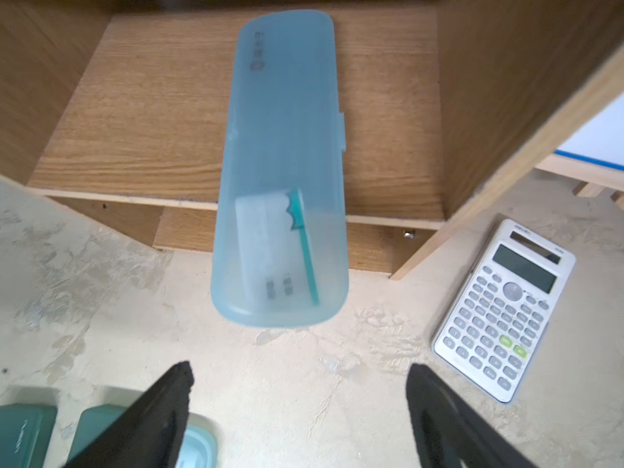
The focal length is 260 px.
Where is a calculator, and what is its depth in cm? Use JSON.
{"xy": [496, 320], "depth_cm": 27.7}
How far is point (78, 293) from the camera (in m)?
0.363
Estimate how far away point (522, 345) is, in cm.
26.8
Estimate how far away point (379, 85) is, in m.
0.194
